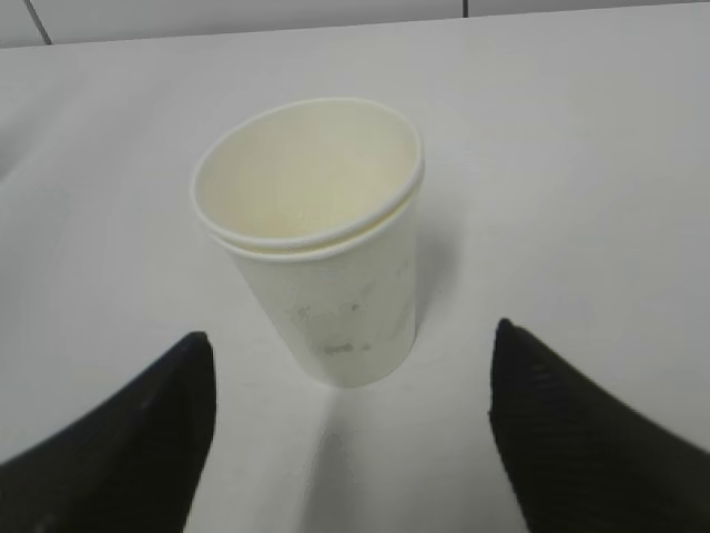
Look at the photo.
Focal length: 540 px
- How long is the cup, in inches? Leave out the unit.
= 3.7
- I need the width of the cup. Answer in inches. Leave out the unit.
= 2.5
